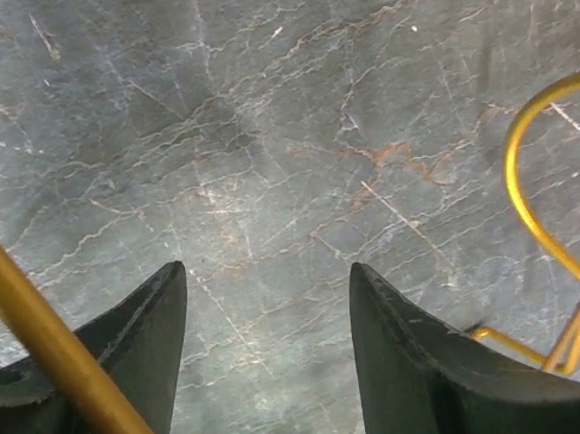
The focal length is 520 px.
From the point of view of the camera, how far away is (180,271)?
13.7cm

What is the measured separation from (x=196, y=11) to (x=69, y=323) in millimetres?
110

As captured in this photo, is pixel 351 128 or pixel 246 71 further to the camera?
pixel 351 128

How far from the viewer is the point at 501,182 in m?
0.23

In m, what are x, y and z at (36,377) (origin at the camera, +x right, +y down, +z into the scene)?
(-0.035, 0.022, 0.071)

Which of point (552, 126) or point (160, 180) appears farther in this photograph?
point (552, 126)

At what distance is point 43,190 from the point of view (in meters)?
0.15

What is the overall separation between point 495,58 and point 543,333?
17.3 centimetres

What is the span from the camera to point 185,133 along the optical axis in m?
0.16

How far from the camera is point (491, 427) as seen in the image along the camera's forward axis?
0.05m

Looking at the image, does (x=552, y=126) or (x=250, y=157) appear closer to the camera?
(x=250, y=157)

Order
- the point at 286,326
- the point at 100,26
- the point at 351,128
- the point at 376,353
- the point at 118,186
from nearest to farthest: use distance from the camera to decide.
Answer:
the point at 376,353 < the point at 100,26 < the point at 118,186 < the point at 351,128 < the point at 286,326

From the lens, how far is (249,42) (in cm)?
15.7

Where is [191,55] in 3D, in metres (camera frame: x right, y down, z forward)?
(-0.029, -0.048, 0.152)

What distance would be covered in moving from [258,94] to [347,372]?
141mm

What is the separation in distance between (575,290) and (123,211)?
249mm

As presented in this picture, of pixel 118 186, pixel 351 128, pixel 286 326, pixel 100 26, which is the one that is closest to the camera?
pixel 100 26

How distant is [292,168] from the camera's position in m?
0.18

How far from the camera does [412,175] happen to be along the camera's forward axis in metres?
0.21

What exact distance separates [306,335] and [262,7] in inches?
5.23

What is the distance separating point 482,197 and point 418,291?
2.00 inches

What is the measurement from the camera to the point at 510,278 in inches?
10.27

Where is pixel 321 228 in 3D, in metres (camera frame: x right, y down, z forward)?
(0.012, 0.004, 0.200)
